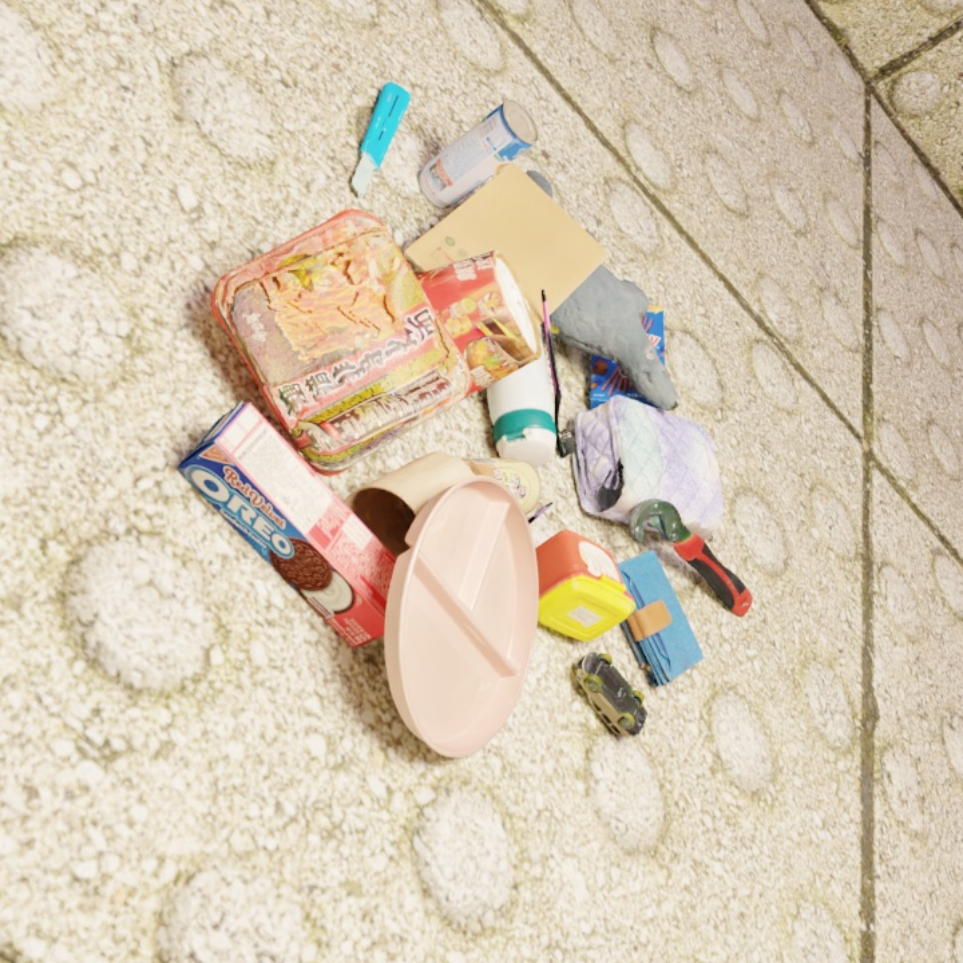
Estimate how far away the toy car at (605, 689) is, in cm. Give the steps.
Endpoints: (581, 658), (640, 731)
True size ≈ 9.0 cm
Size in the image = √((640 − 581)² + (731 − 658)²) = 94 px
Focal length ≈ 1230 px
Distance = focal length × true size ÷ size in the image = 1230 × 9.0 ÷ 94 = 117.8 cm
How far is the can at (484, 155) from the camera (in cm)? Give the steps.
Endpoints: (425, 196), (528, 114)
True size ≈ 14.0 cm
Size in the image = √((528 − 425)² + (196 − 114)²) = 132 px
Distance = focal length × true size ÷ size in the image = 1230 × 14.0 ÷ 132 = 130.5 cm
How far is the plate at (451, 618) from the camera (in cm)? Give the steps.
Endpoints: (476, 476), (453, 758)
True size ≈ 23.2 cm
Size in the image = √((476 − 453)² + (758 − 476)²) = 283 px
Distance = focal length × true size ÷ size in the image = 1230 × 23.2 ÷ 283 = 100.8 cm
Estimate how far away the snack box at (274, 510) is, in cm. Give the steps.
Endpoints: (201, 440), (384, 629)
True size ≈ 20.6 cm
Size in the image = √((384 − 201)² + (629 − 440)²) = 263 px
Distance = focal length × true size ÷ size in the image = 1230 × 20.6 ÷ 263 = 96.3 cm
